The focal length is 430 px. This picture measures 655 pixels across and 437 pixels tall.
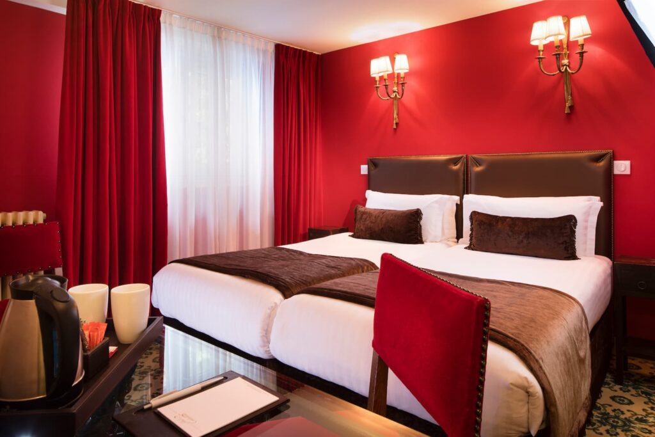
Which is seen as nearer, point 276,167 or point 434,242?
point 434,242

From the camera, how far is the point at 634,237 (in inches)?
122

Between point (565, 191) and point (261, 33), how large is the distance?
3165 millimetres

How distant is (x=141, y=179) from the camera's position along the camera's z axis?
11.7 feet

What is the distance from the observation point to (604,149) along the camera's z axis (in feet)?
10.4

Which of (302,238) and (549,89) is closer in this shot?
(549,89)

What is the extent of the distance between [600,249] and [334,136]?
2.89 metres

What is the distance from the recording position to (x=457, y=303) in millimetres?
842

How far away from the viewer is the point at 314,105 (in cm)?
496

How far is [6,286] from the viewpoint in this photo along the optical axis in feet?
9.05

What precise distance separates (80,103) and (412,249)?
2730 millimetres

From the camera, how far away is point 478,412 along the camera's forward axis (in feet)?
2.60

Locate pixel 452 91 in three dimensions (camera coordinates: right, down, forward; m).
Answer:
(1.16, -1.17, 3.95)

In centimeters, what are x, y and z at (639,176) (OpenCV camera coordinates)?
(223, -30, 304)

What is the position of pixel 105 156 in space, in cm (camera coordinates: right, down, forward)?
(-170, -48, 327)

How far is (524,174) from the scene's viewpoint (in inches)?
135

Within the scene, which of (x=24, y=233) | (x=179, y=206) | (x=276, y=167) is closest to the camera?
(x=24, y=233)

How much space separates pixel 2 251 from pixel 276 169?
2643 millimetres

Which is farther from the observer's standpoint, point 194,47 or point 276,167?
point 276,167

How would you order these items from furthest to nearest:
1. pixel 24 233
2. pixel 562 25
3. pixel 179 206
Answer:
pixel 179 206, pixel 562 25, pixel 24 233

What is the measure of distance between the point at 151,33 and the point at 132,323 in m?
3.07

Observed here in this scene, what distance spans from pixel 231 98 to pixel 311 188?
54.0 inches

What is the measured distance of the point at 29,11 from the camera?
123 inches
